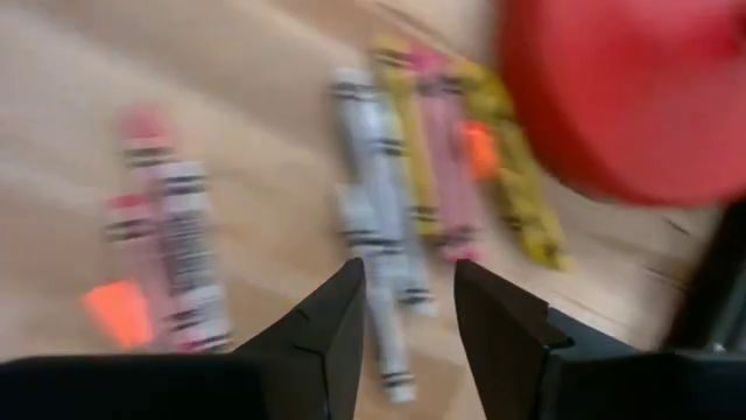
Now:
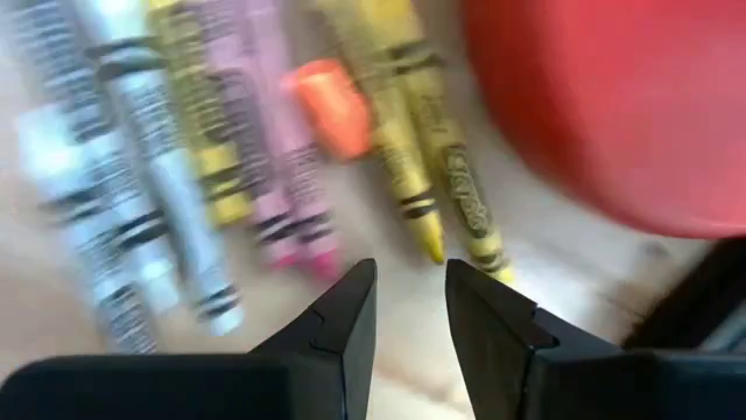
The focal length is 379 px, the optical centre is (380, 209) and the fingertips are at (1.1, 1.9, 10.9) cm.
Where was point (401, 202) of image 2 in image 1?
[509, 220]
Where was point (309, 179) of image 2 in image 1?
[464, 205]
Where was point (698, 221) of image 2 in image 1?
[691, 192]
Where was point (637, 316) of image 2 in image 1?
[678, 281]
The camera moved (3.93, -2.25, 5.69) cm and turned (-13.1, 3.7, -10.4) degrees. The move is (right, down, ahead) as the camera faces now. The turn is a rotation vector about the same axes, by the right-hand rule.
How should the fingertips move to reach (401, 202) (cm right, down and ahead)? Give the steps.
Match in image 1: (509, 220)
Lens distortion: small
With the camera's turn undone = (509, 220) rotated by (13.1, -3.7, 10.4) degrees = (488, 154)
Disparity in x = 488 - 401 = 87 px
Pixels from centre = 488 - 380 = 108 px
Depth = (focal length × move right - pixels from centre × move ahead) / disparity = (379 × 3.93 - 108 × 5.69) / 87 = (1489.47 - 614.52) / 87 = 874.95 / 87 = 10.1 cm
Right of the camera = (x - centre x) × depth / focal length = (401 - 380) × 10.1 / 379 = 0.6 cm
Down from the camera = (y - centre y) × depth / focal length = (202 - 209) × 10.1 / 379 = -0.2 cm
From the fingertips = (right, down, depth) - fingertips = (0.6, -0.2, 10.1) - (1.1, 1.9, 10.9) = (-0.5, -2.1, -0.8) cm
Between the fingers? no
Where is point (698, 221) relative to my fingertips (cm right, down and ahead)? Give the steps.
Match in image 1: (691, 192)
Lens distortion: small
With the camera's turn undone = (691, 192) rotated by (13.1, -3.7, 10.4) degrees = (663, 160)
Disparity in y = 160 - 221 = -61 px
Pixels from centre = 160 - 209 = -49 px
Depth = (focal length × move down - pixels from centre × move ahead) / disparity = (379 × (-2.25) - (-49) × 5.69) / (-61) = (-852.75 - (-278.81)) / (-61) = -573.94 / (-61) = 9.4 cm
Right of the camera = (x - centre x) × depth / focal length = (698 - 380) × 9.4 / 379 = 7.9 cm
Down from the camera = (y - centre y) × depth / focal length = (221 - 209) × 9.4 / 379 = 0.3 cm
From the fingertips = (right, down, depth) - fingertips = (7.9, 0.3, 9.4) - (1.1, 1.9, 10.9) = (6.8, -1.6, -1.5) cm
Between the fingers? no
